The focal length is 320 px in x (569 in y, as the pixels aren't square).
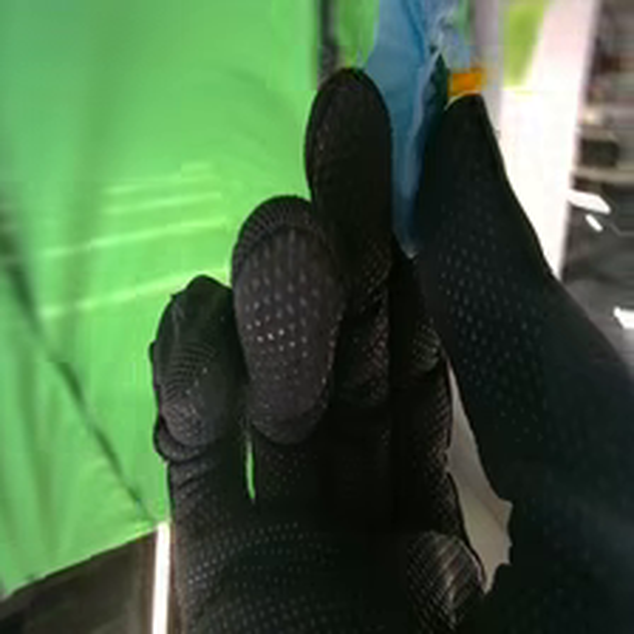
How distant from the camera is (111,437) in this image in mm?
1144

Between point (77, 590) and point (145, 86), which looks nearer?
point (145, 86)

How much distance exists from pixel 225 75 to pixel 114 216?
1.432 feet

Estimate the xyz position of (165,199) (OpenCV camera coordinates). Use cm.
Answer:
(-51.0, -21.5, 105.0)

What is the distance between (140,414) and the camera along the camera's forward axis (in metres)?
1.162

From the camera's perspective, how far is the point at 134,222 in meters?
1.036

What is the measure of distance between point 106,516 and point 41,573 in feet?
0.811

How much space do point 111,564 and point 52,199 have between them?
1799 mm

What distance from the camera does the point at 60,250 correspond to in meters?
0.992

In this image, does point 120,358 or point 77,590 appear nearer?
point 120,358

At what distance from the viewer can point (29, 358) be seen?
1022 mm

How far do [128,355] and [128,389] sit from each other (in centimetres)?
7.4

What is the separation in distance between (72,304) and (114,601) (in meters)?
1.570

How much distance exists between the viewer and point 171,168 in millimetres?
1036

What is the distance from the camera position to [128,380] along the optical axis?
3.695 feet

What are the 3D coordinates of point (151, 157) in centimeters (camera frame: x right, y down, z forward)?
(-53.7, -28.3, 101.1)

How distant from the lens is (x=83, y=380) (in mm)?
1080

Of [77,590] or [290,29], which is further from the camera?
[77,590]

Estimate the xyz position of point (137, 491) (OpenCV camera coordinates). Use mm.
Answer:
(-701, 380, 1217)

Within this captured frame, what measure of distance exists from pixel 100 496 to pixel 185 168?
0.759 m

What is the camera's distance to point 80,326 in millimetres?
1048
